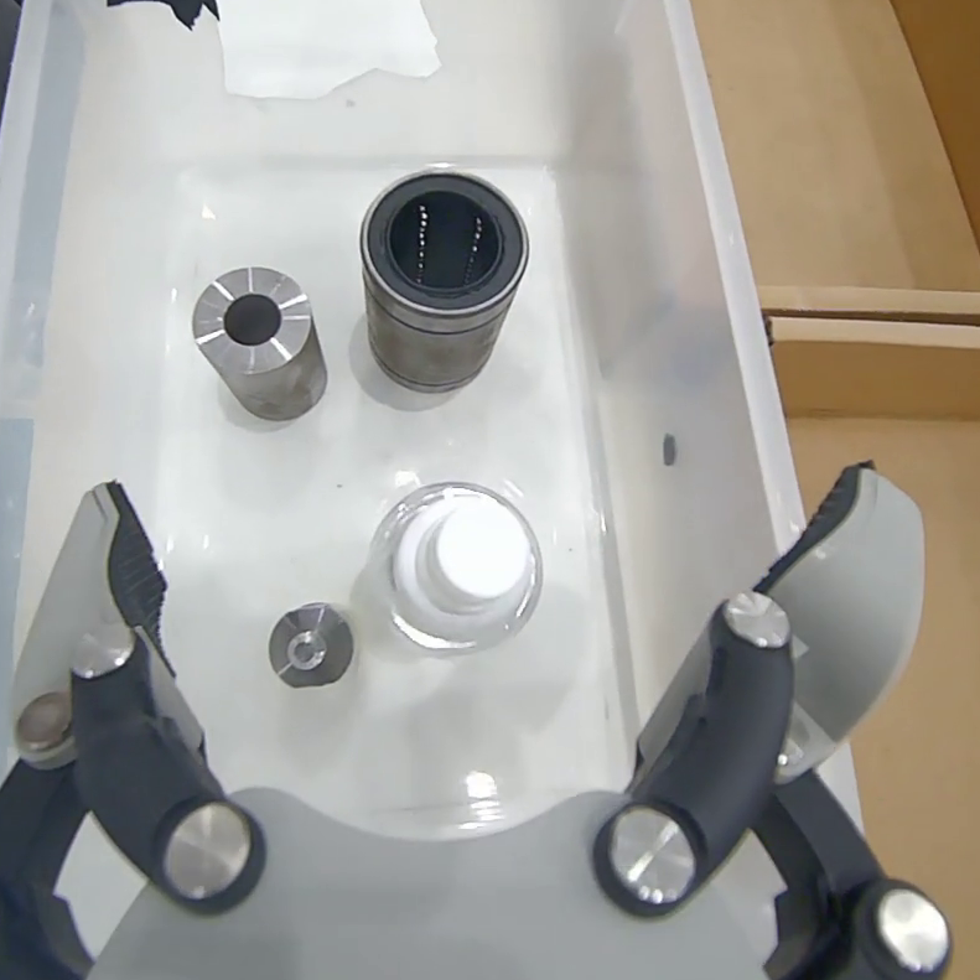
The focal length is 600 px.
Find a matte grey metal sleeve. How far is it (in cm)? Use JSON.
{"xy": [257, 348], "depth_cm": 18.9}
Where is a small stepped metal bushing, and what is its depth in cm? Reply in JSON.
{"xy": [310, 642], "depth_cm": 16.7}
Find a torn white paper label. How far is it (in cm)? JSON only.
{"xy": [328, 41], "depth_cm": 20.8}
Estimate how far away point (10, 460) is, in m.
0.14
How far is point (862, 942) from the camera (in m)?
0.06
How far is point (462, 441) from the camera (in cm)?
23.9
